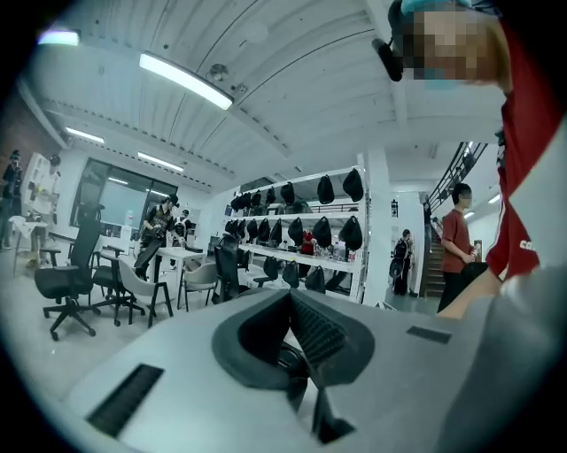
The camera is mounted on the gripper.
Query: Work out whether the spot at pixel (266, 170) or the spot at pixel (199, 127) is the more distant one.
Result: spot at pixel (266, 170)
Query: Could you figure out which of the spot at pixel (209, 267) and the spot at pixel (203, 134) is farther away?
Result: spot at pixel (203, 134)
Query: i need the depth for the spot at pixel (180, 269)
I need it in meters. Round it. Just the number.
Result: 1.4
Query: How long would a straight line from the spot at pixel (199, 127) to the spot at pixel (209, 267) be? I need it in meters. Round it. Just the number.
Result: 2.4
